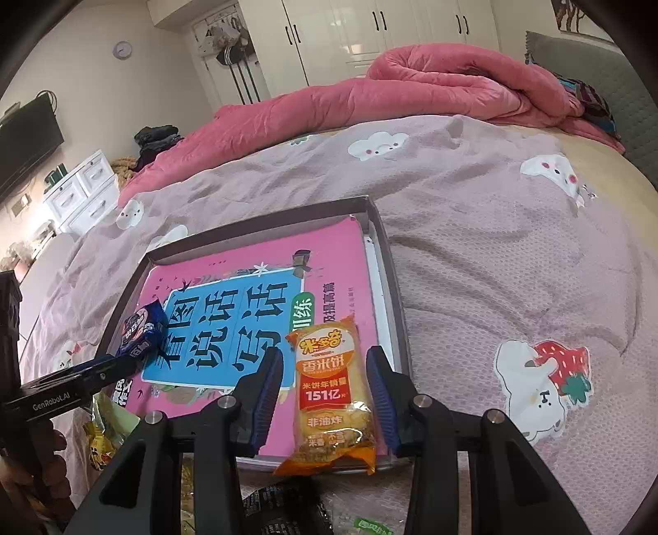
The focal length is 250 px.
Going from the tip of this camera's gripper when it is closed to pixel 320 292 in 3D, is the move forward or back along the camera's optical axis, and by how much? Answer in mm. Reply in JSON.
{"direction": "forward", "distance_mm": 78}

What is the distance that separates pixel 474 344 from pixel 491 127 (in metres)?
0.46

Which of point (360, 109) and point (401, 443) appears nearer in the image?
point (401, 443)

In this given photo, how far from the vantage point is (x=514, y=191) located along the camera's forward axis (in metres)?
0.20

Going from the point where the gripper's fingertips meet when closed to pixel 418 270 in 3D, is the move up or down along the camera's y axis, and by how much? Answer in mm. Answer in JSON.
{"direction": "up", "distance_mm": 50}

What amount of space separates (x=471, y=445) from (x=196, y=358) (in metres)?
0.20

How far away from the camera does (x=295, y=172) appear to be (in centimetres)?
33.5

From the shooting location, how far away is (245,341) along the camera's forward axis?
0.631ft

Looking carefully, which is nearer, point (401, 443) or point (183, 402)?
point (401, 443)

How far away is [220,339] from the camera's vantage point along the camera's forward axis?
19.8 centimetres

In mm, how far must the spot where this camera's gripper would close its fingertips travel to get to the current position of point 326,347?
13

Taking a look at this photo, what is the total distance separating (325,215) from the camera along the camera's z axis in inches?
9.82

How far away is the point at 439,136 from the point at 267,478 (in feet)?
1.48

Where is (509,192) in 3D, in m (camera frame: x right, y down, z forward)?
(0.199, -0.103, 0.206)

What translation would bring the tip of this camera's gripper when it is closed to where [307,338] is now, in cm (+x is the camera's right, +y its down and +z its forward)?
(-1.2, -0.6, 2.1)

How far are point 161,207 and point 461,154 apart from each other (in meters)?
0.53

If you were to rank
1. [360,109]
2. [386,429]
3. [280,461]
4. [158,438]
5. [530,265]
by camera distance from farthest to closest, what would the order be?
[360,109] → [530,265] → [280,461] → [386,429] → [158,438]

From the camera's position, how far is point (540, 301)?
0.15 m

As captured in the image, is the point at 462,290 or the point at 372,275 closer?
the point at 462,290

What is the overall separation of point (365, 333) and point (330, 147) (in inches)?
12.42

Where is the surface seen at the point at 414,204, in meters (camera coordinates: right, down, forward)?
(0.091, -0.086, 0.239)

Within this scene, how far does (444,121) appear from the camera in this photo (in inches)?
12.30

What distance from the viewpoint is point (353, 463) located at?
0.293 ft

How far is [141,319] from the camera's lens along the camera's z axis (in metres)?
0.20

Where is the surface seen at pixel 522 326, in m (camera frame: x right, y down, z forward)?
(0.149, 0.029, 0.148)

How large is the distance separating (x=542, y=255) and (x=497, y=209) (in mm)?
64

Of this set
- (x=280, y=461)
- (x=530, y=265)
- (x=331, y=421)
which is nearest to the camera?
(x=331, y=421)
